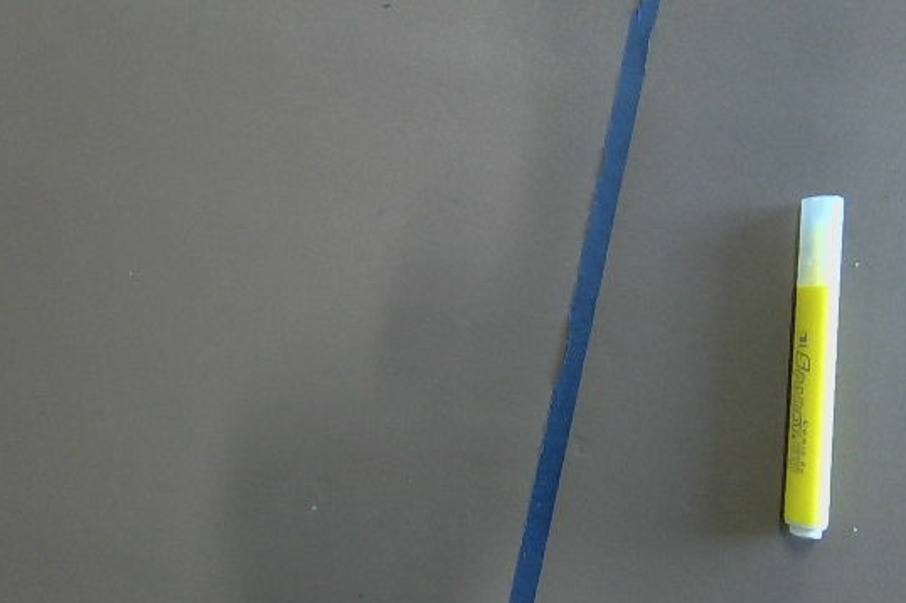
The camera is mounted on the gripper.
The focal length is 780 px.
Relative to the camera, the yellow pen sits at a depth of 30.4 cm.
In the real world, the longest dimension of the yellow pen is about 13.3 cm.
